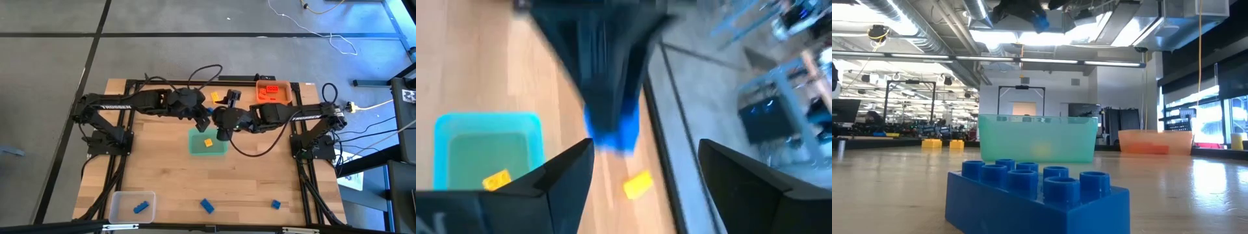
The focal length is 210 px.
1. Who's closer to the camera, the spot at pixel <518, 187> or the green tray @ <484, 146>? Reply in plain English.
The spot at pixel <518, 187> is in front.
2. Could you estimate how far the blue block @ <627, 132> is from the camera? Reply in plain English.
Roughly 5.4 in.
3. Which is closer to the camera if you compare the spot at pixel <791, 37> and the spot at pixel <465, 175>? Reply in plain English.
The spot at pixel <465, 175> is the nearer one.
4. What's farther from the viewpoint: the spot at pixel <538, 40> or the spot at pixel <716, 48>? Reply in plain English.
Farther: the spot at pixel <716, 48>
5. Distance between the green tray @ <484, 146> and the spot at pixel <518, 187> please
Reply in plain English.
About 13.0 in apart.
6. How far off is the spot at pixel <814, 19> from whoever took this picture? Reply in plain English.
About 133.5 in.
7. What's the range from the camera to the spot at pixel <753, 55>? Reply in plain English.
About 138.7 in.
